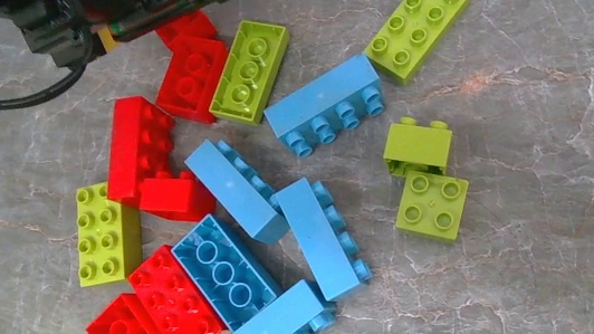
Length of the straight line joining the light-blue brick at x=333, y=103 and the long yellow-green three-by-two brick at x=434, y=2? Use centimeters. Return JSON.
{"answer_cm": 9.1}
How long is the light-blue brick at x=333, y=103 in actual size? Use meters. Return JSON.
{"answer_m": 0.063}
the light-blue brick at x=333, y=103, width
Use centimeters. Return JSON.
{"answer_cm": 3.3}
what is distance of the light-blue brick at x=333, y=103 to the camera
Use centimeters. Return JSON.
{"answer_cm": 23.4}
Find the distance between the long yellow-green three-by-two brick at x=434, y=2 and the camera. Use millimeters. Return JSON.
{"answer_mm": 255}
